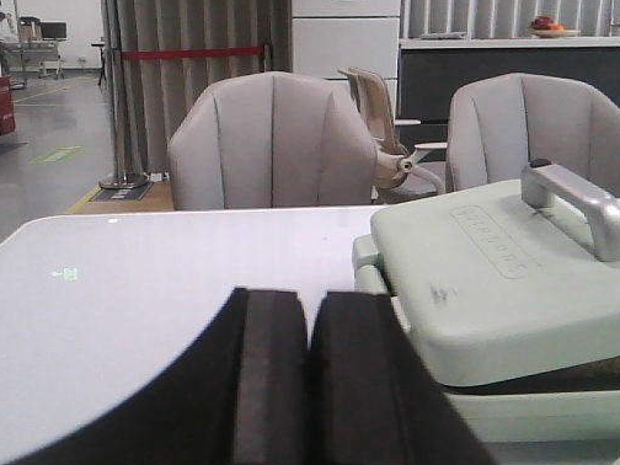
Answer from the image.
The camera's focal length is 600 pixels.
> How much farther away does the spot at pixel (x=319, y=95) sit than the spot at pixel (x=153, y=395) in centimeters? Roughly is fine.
139
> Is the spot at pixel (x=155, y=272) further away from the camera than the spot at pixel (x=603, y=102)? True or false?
False
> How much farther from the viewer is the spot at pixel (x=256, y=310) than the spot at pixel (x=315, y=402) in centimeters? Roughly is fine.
2
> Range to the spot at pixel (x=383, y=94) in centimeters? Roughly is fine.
202
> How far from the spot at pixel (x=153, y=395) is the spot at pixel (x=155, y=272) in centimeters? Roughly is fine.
65
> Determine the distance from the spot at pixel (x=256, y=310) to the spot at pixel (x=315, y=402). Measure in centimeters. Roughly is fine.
3
